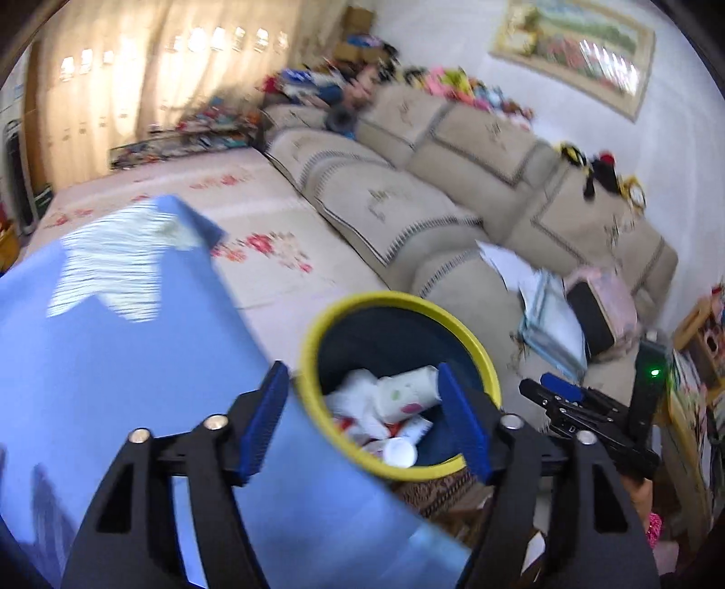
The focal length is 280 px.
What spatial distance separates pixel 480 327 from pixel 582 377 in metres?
0.36

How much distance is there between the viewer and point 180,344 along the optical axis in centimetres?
18.1

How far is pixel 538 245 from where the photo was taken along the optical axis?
3.292ft

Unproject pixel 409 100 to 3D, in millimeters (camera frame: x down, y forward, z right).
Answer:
(-1255, 1422, 319)

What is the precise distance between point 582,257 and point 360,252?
3.097 feet

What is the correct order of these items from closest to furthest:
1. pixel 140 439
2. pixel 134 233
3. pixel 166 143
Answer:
pixel 140 439, pixel 134 233, pixel 166 143

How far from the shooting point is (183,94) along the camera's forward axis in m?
1.50

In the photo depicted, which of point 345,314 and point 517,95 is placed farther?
point 517,95

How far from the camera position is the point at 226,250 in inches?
39.50

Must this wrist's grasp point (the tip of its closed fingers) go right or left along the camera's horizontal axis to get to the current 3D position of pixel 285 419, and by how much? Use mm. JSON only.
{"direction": "left", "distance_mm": 50}

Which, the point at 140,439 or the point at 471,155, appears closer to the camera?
the point at 140,439

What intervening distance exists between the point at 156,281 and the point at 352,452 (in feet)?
0.76

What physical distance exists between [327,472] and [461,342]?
0.822 ft

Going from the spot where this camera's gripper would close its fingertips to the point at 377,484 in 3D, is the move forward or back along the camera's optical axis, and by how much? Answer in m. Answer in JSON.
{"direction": "forward", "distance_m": 0.024}

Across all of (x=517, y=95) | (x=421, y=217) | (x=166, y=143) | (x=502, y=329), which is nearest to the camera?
(x=502, y=329)

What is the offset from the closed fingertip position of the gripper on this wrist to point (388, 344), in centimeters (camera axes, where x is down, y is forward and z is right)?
(2.9, 25.1, 4.0)

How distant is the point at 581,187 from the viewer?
0.85m

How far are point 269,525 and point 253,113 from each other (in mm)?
2681

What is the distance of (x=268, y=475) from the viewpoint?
13.9 centimetres

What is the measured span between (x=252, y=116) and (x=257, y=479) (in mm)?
2617

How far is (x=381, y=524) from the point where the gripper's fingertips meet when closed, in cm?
10.8

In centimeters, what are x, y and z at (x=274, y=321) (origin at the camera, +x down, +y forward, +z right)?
(7.1, 82.6, -26.1)

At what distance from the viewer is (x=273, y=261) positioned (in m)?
1.02

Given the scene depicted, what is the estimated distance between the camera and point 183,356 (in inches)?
6.91

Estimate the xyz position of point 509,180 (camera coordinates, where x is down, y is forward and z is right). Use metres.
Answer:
(-0.553, 1.078, 0.699)

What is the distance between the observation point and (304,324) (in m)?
0.85

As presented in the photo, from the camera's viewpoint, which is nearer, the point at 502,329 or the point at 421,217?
the point at 502,329
